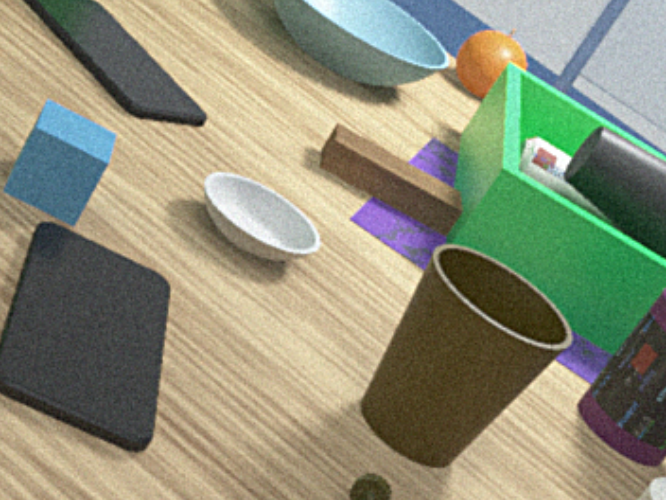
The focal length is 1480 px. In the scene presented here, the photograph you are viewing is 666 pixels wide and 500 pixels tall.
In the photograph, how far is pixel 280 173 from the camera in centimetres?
100.2

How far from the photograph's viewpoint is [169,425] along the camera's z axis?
2.192 feet

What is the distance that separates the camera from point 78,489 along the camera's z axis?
59.2cm

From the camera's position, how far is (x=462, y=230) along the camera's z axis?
1.03 meters

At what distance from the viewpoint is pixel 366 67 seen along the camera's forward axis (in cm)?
122.7

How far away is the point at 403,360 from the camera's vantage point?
75.0cm

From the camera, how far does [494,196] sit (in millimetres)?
1019
